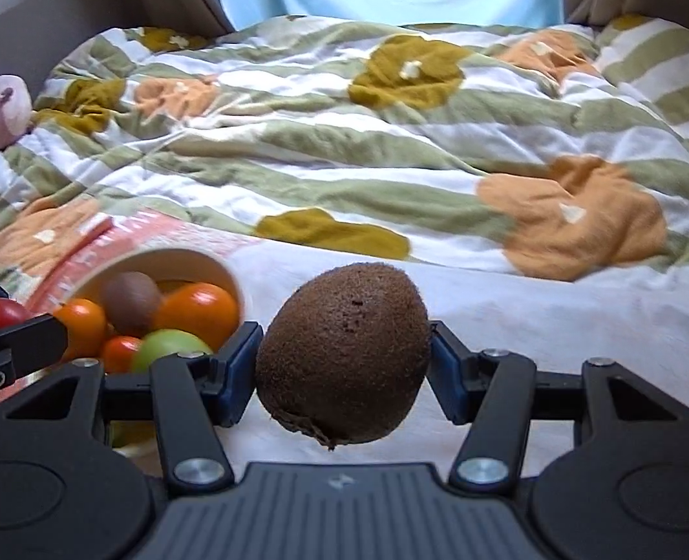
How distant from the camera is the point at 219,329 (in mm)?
319

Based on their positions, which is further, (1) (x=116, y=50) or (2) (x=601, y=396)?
(1) (x=116, y=50)

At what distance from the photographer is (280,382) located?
0.118 meters

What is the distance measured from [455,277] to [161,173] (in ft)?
2.500

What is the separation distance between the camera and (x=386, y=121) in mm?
855

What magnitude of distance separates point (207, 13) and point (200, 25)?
5.9cm

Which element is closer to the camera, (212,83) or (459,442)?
(459,442)

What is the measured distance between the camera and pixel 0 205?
0.873 meters

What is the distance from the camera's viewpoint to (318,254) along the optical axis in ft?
1.432

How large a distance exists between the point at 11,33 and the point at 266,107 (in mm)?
900

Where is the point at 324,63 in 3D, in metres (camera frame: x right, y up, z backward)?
(-0.045, 0.495, -1.031)

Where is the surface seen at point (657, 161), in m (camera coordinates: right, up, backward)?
(0.478, 0.165, -0.606)

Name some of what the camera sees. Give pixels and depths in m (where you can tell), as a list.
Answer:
- green apple [167, 344]
- flowered quilt [397, 123]: 0.839 m
- smaller orange fruit [121, 350]
- brown kiwi [344, 352]: 0.114 m
- white cloth [622, 335]: 0.298 m
- pink printed paper [178, 234]

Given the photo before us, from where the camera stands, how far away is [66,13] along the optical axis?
1.197 m

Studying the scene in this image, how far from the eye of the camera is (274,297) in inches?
15.19

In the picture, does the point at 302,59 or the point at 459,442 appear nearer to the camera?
the point at 459,442

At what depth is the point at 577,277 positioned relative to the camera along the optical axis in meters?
0.565

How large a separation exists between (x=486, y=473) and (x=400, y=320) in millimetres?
63
